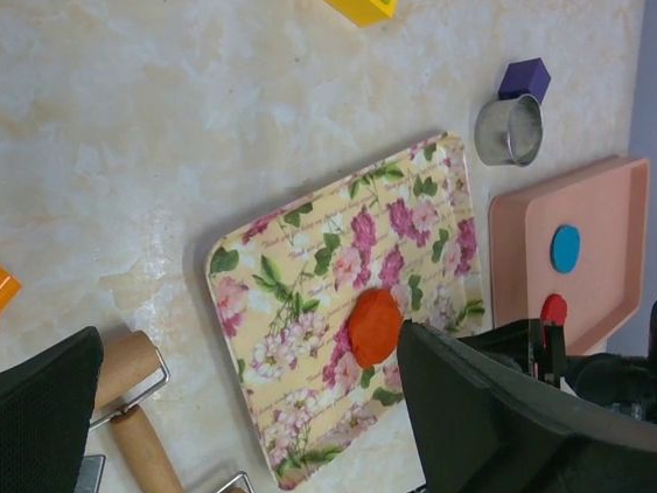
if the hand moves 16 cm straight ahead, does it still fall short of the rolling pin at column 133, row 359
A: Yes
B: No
B
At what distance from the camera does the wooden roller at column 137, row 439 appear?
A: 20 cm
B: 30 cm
B
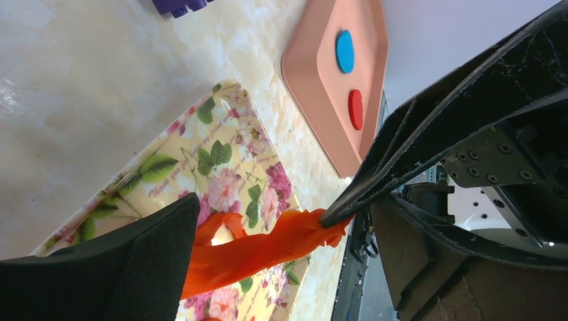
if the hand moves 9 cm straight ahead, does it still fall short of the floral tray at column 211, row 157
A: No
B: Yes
A
